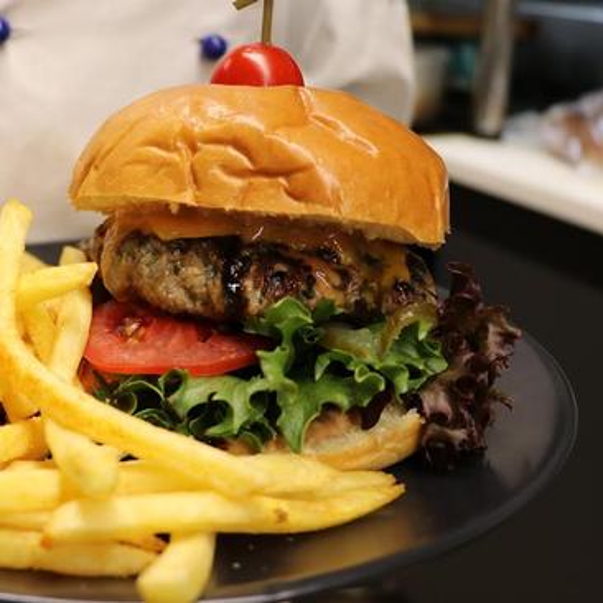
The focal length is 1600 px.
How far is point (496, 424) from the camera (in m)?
0.498
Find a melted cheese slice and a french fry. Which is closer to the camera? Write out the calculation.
Melted cheese slice: pixel (269, 231), depth ≈ 50.2 cm
French fry: pixel (210, 514), depth ≈ 41.8 cm
Comparison: 41.8 < 50.2
Closer to the camera: french fry
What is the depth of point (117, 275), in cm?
51.4
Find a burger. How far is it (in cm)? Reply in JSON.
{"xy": [284, 280], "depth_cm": 49.0}
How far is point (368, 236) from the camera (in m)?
0.500
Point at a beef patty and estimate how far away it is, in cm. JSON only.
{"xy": [259, 274], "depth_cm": 49.2}
